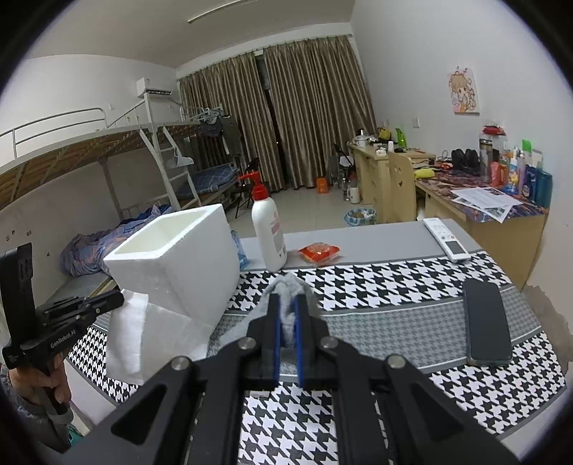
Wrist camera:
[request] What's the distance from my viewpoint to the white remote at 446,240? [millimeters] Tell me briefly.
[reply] Somewhere near 381 mm.
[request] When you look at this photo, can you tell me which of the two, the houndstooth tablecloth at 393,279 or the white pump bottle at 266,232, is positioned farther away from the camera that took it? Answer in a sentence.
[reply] That would be the white pump bottle.
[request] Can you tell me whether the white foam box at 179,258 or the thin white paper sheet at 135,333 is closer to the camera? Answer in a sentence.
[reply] The thin white paper sheet is closer.
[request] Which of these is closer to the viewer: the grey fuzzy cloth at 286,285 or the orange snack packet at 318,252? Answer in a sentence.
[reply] That would be the grey fuzzy cloth.
